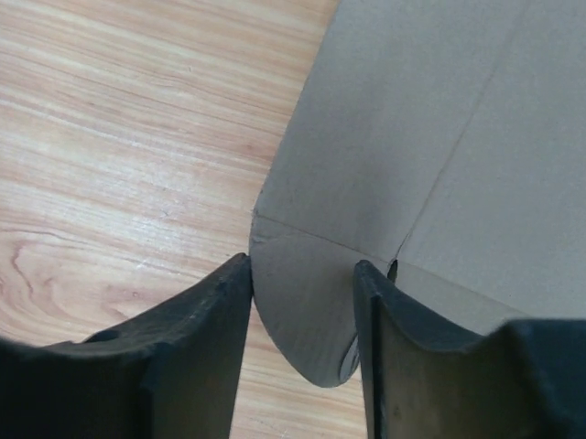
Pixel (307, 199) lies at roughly 154 millimeters from the camera.
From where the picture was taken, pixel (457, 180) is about 156 millimeters away.
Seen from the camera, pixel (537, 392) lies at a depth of 30 millimeters.
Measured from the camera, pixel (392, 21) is 142 millimeters away.
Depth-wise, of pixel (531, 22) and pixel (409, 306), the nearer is pixel (409, 306).
